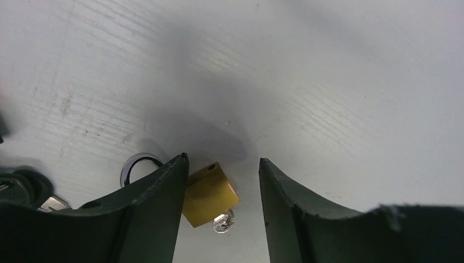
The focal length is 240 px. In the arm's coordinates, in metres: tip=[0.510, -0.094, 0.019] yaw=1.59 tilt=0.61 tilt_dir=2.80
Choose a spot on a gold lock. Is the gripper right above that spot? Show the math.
Gold lock: at (212, 197)
Going straight down, the gripper lands at: (220, 156)
Error right in the image ≈ -0.008 m
Error up in the image ≈ -0.022 m
Image right, in the arm's axes = (cos(yaw), sin(yaw)) = (cos(1.59), sin(1.59)) = (-0.019, 1.000)
Image up, in the arm's axes = (-sin(yaw), cos(yaw)) = (-1.000, -0.019)
Move = error right * image right + error up * image up = -0.008 * (-0.019, 1.000) + (-0.022) * (-1.000, -0.019) = (0.022, -0.008) m
Target = tip + move = (0.510, -0.094) + (0.022, -0.008) = (0.532, -0.102) m
Distance to move = sqrt(0.022^2 + (-0.008)^2) = 0.023 m
Lined up (within 0.02 m)? 0.023 >= 0.02, so no
